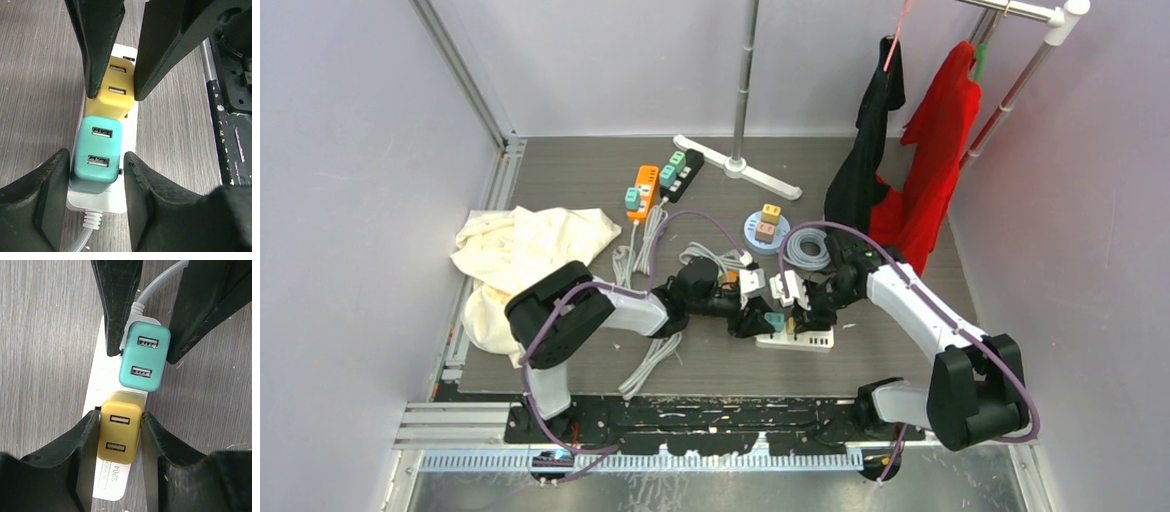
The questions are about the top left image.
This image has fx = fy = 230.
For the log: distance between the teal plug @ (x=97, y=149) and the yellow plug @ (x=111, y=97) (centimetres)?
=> 3.7 cm
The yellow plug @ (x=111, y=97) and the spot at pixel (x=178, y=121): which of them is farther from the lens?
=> The spot at pixel (x=178, y=121)
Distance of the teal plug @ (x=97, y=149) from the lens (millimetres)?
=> 126 mm
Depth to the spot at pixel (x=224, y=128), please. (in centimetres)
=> 26.0 cm
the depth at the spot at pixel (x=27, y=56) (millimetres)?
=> 228 mm
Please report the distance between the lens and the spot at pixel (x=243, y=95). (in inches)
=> 10.8 in
